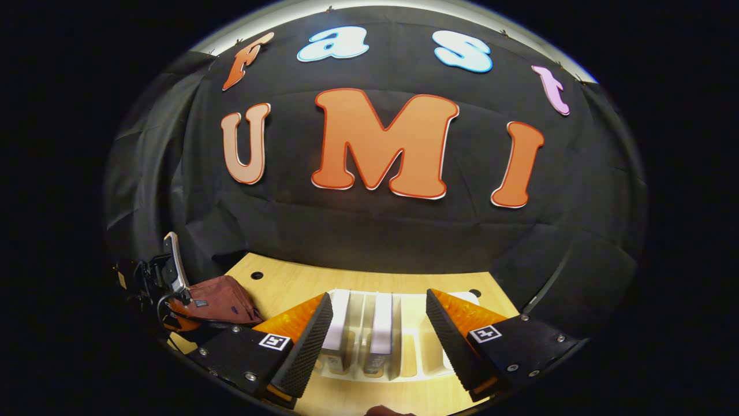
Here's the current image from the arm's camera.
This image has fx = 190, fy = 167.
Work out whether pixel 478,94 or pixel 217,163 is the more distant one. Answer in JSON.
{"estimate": "pixel 217,163"}
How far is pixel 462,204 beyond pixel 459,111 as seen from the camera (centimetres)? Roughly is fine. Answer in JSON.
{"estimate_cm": 12}
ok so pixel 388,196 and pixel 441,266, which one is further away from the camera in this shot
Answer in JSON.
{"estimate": "pixel 441,266"}
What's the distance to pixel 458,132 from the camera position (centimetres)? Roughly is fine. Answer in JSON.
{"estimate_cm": 38}
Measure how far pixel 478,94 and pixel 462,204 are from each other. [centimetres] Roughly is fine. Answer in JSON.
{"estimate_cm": 36}
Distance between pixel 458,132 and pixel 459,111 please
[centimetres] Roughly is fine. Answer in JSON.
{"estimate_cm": 6}
